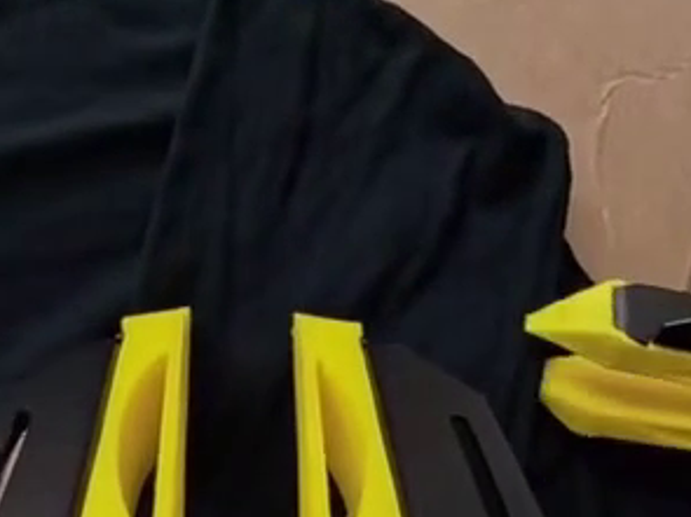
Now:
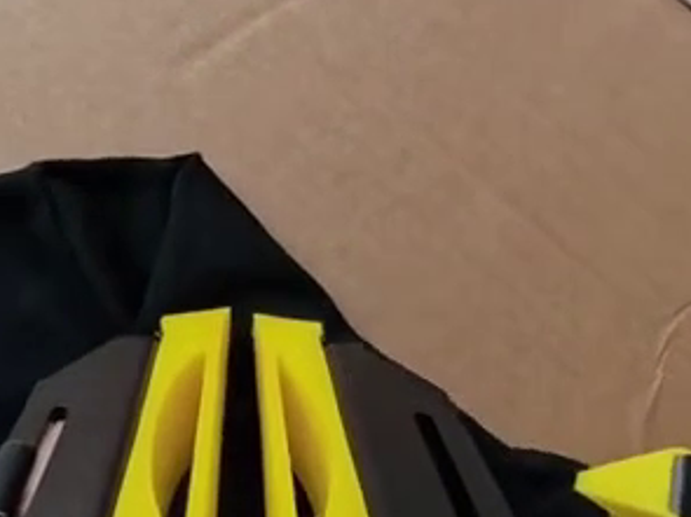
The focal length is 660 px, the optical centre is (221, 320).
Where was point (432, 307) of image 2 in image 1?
[433, 13]
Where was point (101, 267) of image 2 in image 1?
out of view
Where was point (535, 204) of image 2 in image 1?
out of view
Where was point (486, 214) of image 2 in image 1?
out of view
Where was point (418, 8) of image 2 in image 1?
out of view
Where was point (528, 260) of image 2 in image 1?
[502, 6]
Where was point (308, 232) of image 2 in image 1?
out of view
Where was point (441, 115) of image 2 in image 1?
out of view
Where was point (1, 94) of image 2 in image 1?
out of view
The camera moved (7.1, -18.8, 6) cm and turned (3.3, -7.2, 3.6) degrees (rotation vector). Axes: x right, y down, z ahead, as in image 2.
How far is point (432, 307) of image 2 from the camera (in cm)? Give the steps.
In image 1: (433, 13)
Lens distortion: too large to triangulate
Estimated depth ~ 33.9 cm
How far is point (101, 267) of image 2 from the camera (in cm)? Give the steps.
In image 1: out of view, so can't triangulate
Estimated depth ~ 30.1 cm
